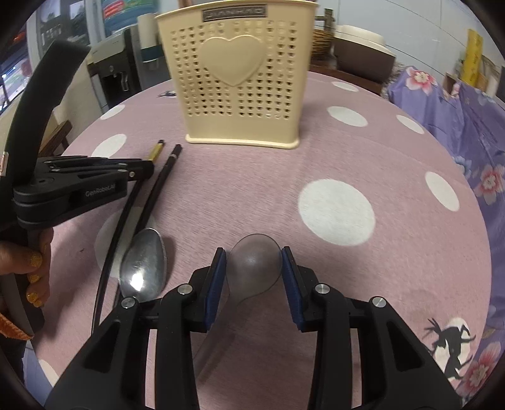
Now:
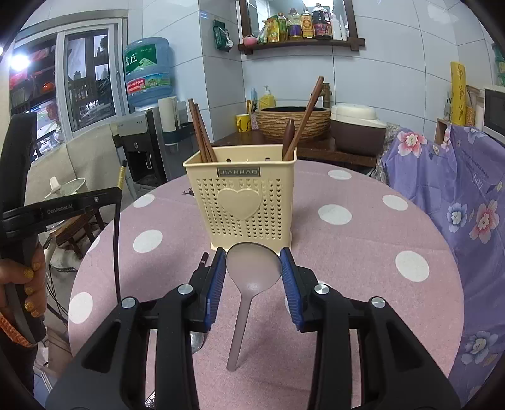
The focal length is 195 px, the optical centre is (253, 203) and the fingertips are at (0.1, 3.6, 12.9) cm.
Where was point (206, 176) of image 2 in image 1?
[185, 24]
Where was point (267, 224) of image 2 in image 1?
[270, 92]
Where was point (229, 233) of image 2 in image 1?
[213, 112]
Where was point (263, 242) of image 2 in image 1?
[261, 124]
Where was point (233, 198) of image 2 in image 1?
[222, 50]
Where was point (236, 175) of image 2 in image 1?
[230, 17]
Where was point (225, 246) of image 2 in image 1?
[205, 135]
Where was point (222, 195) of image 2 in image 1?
[205, 47]
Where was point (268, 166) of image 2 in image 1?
[279, 3]
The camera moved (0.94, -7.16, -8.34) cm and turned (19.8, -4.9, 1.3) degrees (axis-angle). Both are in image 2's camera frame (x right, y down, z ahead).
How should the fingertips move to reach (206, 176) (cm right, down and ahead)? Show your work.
Match in image 1: (185, 24)
Lens distortion: too large to triangulate
Estimated depth ≈ 23.7 cm
Right of the camera = (x − centre x) × depth ÷ focal length = (206 − 253) × 23.7 ÷ 195 = -5.7 cm
Down from the camera = (y − centre y) × depth ÷ focal length = (176 − 203) × 23.7 ÷ 195 = -3.3 cm
Offset = (right, down, depth) − fingertips = (-5.7, -3.3, 23.7) − (0.1, 3.6, 12.9) = (-5.8, -6.9, 10.8) cm
Between the fingers? no
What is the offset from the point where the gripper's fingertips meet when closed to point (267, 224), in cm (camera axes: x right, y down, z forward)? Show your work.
Match in image 1: (270, 92)
Lens distortion: too large to triangulate
Estimated depth ≈ 26.4 cm
Right of the camera = (x − centre x) × depth ÷ focal length = (267 − 253) × 26.4 ÷ 195 = 1.9 cm
Down from the camera = (y − centre y) × depth ÷ focal length = (224 − 203) × 26.4 ÷ 195 = 2.8 cm
Offset = (right, down, depth) − fingertips = (1.9, 2.8, 26.4) − (0.1, 3.6, 12.9) = (1.8, -0.8, 13.5) cm
Between the fingers? no
